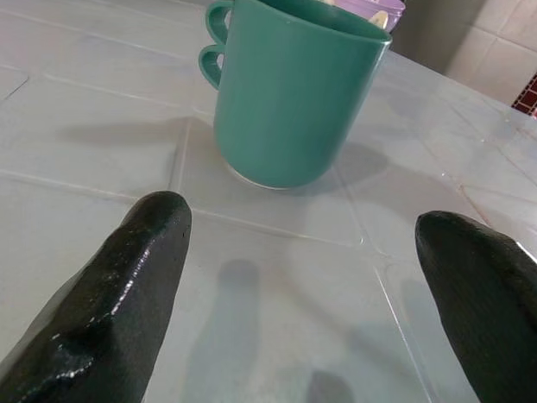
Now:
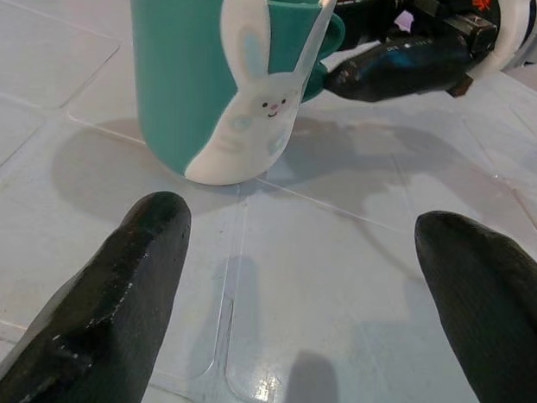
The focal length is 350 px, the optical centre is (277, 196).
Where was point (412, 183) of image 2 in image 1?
[357, 193]
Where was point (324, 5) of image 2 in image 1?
moved
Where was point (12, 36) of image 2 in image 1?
out of view
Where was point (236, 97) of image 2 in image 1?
moved
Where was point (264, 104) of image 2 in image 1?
moved
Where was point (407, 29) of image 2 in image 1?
hidden
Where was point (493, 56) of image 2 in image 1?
moved
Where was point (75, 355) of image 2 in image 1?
on the gripper
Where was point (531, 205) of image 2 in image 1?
[479, 200]
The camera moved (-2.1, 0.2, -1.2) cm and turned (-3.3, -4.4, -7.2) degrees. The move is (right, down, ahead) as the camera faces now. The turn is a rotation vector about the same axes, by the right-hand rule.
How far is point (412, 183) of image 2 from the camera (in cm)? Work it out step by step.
Match in image 1: (357, 193)
Lens distortion: small
With the camera's turn undone = (357, 193) rotated by (3.3, 4.4, 7.2) degrees = (387, 185)
Disparity in x = 387 - 412 = -25 px
Pixels from centre = 387 - 277 = 110 px
Depth = (focal length * move right - pixels from centre * move ahead) / disparity = (350 * (-2.1) - 110 * (-1.2)) / (-25) = (-735 - (-132)) / (-25) = -603 / (-25) = 24.1 cm
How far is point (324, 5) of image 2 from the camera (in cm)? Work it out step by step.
Match in image 1: it moved, so can't triangulate
Depth by eye: about 12.2 cm
